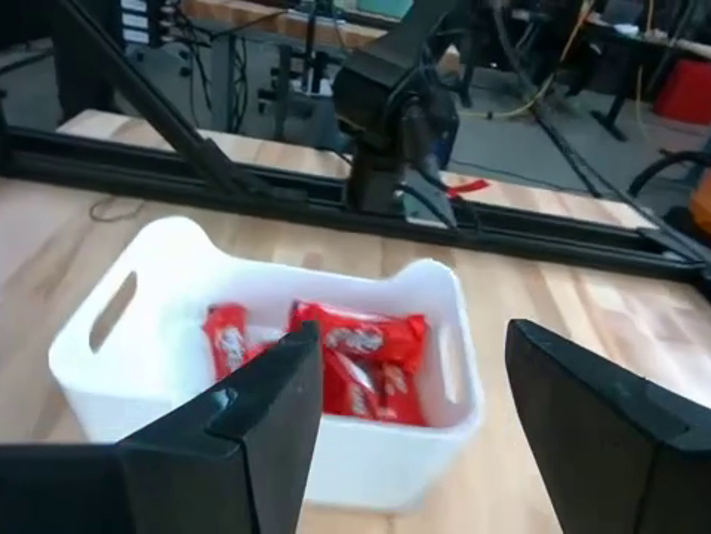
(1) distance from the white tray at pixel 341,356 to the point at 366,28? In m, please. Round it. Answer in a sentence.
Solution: The distance of the white tray at pixel 341,356 from the point at 366,28 is about 1.22 m.
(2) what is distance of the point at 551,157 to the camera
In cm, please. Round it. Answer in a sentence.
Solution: The depth of the point at 551,157 is 306 cm.
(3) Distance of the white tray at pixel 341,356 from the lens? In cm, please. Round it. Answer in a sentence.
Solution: The white tray at pixel 341,356 appears at a camera distance of 30 cm.
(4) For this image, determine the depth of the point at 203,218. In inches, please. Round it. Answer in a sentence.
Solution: The distance between the lens and the point at 203,218 is 18 in.
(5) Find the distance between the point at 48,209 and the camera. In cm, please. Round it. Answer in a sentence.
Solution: The range from the camera to the point at 48,209 is 43 cm.
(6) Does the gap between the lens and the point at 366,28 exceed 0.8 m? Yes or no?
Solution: yes
